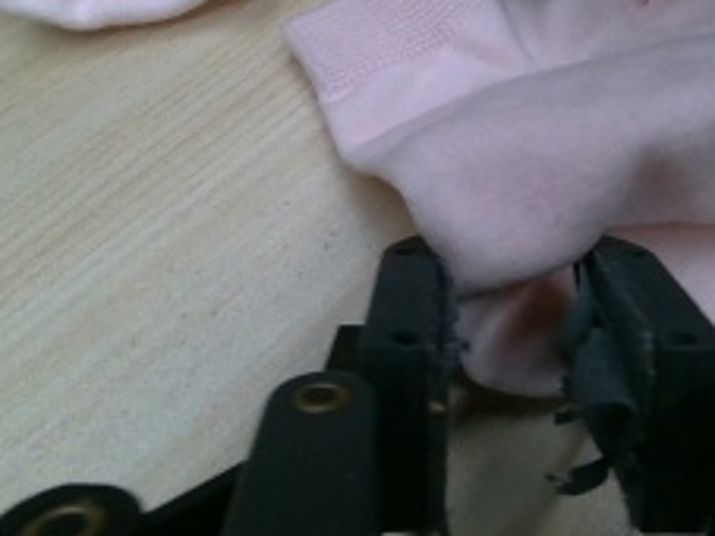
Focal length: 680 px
### How far back from the lens is point x=521, y=260, in inches?
3

### Based on this photo, what's the distance between point x=206, y=152 and point x=200, y=534, in inches?
3

### More than 10 inches between the camera and point x=162, y=244?
No.

### I need to know if point x=200, y=534 is closer than 1.4 inches to the camera.
No.

### the depth at point x=181, y=348, in inches?
5

### Depth reading at point x=275, y=279, in inches?
5

### Camera distance of point x=480, y=184, in inches?
4

### please estimate depth for point x=206, y=152
(Unit: inches)
5

